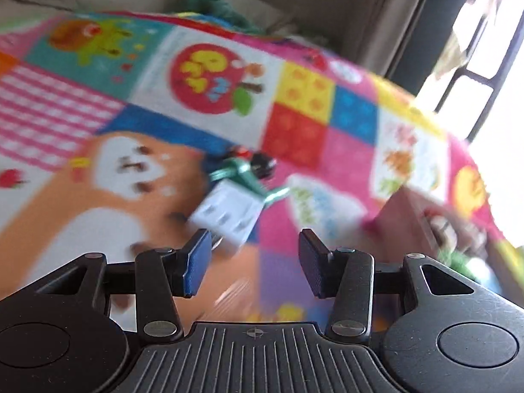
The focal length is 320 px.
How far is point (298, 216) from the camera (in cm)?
35.2
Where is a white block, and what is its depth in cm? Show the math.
Pixel: (230, 211)
Edge pixels: (204, 198), (250, 233)
Apparent size = √((250 − 204)² + (233 − 198)²) = 58 px
Real size ≈ 5.0 cm
Depth = focal length × real size / apparent size = 320 × 5.0 / 58 = 27.6 cm
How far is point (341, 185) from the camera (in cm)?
47.3
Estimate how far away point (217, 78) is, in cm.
47.4
